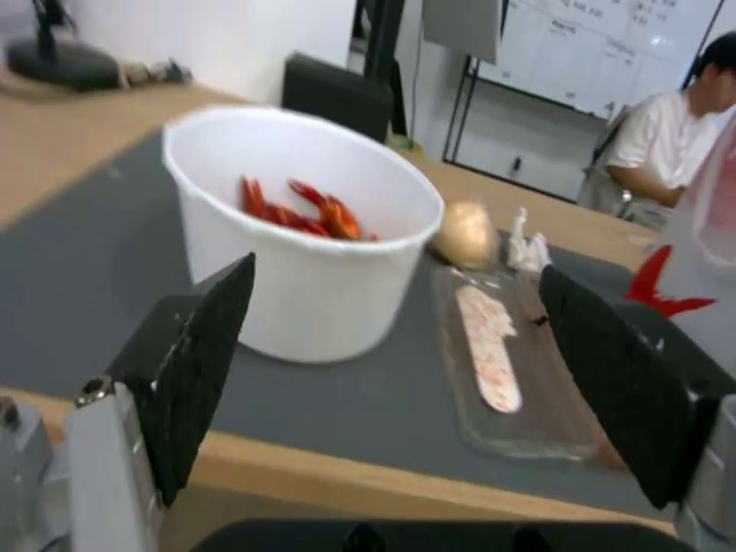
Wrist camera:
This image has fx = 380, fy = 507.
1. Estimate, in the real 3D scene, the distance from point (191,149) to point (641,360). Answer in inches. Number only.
12.8
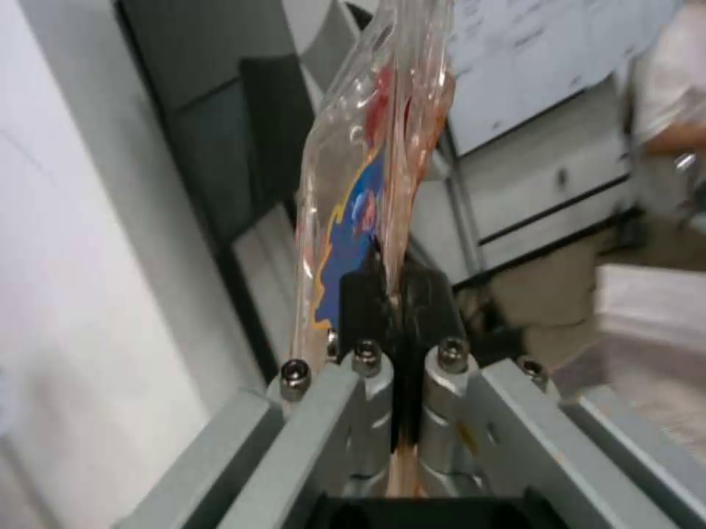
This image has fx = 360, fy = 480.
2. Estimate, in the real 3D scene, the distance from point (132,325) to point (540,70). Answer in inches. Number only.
95.9
